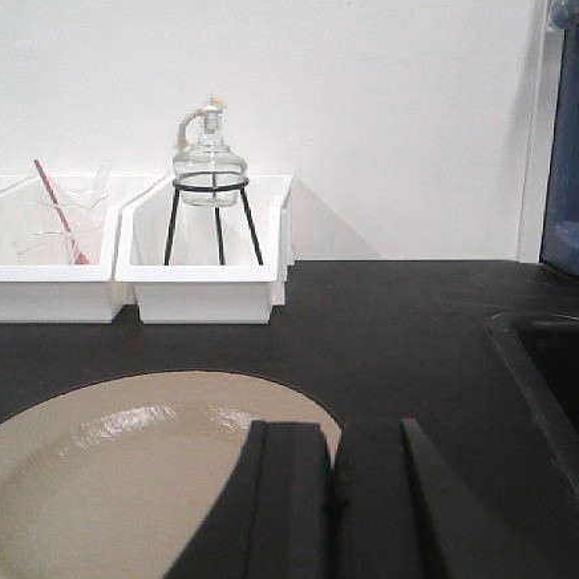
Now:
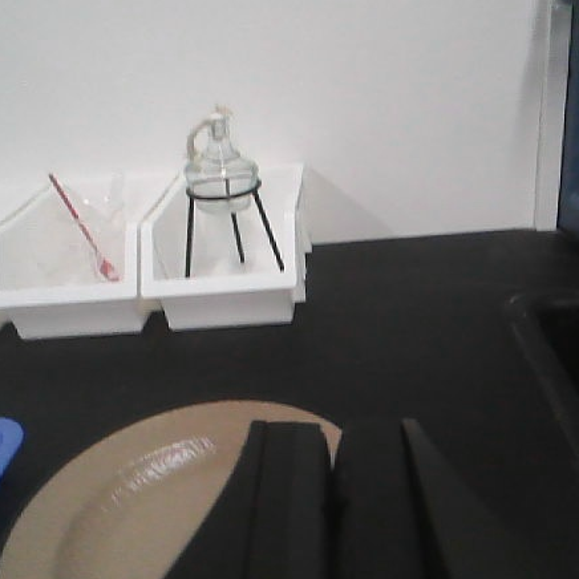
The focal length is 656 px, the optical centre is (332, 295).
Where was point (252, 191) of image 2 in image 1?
[240, 187]
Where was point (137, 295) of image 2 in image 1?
[110, 278]
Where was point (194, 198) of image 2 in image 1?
[180, 189]
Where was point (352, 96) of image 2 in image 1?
[346, 112]
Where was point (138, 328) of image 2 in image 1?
[108, 318]
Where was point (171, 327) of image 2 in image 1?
[143, 319]
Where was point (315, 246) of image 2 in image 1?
[298, 261]
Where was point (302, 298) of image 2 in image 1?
[281, 301]
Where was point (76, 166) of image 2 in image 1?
[63, 159]
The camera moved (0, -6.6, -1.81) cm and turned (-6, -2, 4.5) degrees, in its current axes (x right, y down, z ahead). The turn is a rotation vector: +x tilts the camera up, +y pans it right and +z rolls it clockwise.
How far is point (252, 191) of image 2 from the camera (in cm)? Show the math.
In image 1: (240, 187)
Lens distortion: small
Without the rotation = (240, 187) rotated by (6, 2, -4.5) degrees = (250, 123)
Shift in y = 123 − 191 = -68 px
Pixels from centre = 123 − 295 = -172 px
Depth = (focal length × move down − pixels from centre × move ahead) / shift = (656 × (-6.6) − (-172) × (-1.81)) / (-68) = (-4329.6 − 311.32) / (-68) = -4640.92 / (-68) = 68.2 cm
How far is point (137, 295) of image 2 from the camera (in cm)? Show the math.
In image 1: (110, 278)
Lens distortion: small
Without the rotation = (110, 278) rotated by (6, 2, -4.5) degrees = (130, 226)
Shift in y = 226 − 295 = -69 px
Pixels from centre = 226 − 295 = -69 px
Depth = (focal length × move down − pixels from centre × move ahead) / shift = (656 × (-6.6) − (-69) × (-1.81)) / (-69) = (-4329.6 − 124.89) / (-69) = -4454.49 / (-69) = 64.6 cm
